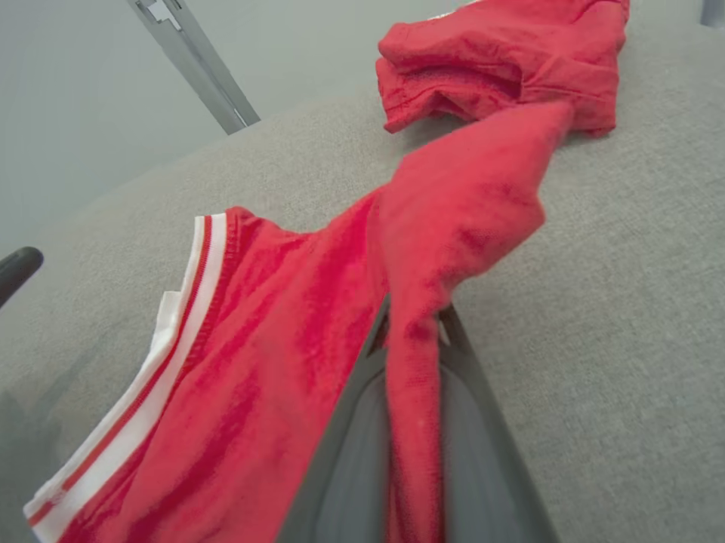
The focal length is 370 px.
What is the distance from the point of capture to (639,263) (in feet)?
0.492

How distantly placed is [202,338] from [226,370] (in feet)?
0.106

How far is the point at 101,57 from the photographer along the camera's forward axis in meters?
0.662

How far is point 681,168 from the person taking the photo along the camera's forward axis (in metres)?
0.169

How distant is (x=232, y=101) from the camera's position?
74.5 cm

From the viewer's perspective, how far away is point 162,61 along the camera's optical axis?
2.220ft

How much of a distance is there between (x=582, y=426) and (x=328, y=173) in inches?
8.81

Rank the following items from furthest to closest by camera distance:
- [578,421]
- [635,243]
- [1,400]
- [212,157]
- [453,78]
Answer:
[212,157]
[1,400]
[453,78]
[635,243]
[578,421]

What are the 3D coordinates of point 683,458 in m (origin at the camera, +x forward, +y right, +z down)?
(0.109, 0.104, 0.061)

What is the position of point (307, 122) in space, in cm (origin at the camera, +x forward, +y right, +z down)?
(35.9, -5.1, -14.1)

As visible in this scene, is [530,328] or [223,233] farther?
[223,233]

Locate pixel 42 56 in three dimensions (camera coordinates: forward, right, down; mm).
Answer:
(650, -532, -358)

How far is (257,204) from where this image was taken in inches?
11.29

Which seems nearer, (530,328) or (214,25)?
(530,328)

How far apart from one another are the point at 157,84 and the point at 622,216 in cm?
78.9

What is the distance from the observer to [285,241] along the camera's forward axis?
0.680 feet

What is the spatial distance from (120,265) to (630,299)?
0.345 metres

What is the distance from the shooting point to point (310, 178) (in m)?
0.283

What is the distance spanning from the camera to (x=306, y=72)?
716mm

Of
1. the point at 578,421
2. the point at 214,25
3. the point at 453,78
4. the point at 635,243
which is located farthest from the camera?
the point at 214,25

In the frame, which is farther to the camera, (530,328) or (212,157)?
(212,157)

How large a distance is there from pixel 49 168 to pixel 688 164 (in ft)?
3.280

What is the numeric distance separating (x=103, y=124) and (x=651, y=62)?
85.7 centimetres
